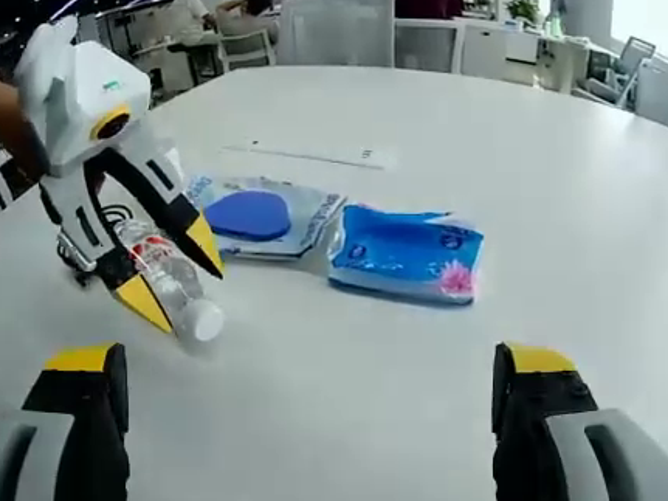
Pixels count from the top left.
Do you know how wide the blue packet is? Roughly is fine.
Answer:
0.08 metres
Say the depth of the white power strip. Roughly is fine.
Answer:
0.53 metres
